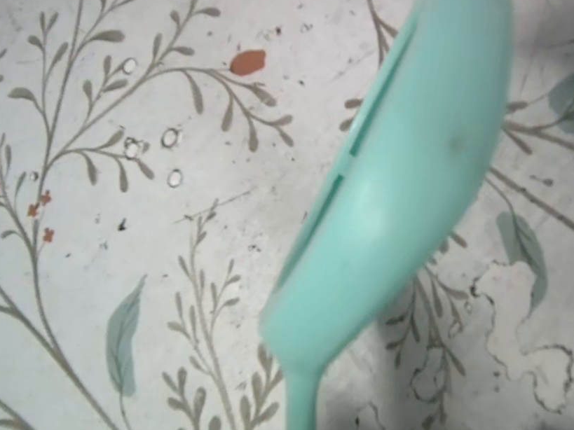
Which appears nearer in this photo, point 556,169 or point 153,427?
point 556,169

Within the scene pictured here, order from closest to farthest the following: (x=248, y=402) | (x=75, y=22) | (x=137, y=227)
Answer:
1. (x=248, y=402)
2. (x=137, y=227)
3. (x=75, y=22)

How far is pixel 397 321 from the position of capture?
10.9cm

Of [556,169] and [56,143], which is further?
[56,143]

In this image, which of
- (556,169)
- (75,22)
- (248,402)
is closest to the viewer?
(556,169)

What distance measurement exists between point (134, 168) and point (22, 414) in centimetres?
7.0

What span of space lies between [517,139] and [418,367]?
0.056m

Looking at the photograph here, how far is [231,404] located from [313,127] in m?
0.069

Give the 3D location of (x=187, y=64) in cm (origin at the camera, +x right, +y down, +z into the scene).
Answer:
(-2.8, -4.3, 15.0)

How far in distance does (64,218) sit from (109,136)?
26 mm

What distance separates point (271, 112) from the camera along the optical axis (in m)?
0.134

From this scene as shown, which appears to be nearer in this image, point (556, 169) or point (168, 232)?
point (556, 169)

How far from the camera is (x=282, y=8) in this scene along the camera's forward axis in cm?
14.0

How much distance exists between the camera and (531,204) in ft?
0.328

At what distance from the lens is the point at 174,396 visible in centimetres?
13.1

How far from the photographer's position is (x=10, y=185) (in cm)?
17.0

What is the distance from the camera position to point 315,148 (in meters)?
0.126

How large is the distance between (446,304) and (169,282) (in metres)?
0.075

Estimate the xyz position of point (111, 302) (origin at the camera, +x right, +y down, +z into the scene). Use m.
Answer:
(-0.046, 0.022, 0.144)

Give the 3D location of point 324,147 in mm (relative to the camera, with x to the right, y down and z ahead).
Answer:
(11, -17, 125)

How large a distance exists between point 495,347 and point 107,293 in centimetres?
10.6

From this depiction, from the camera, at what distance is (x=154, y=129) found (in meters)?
0.150

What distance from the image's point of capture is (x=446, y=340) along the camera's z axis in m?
0.103
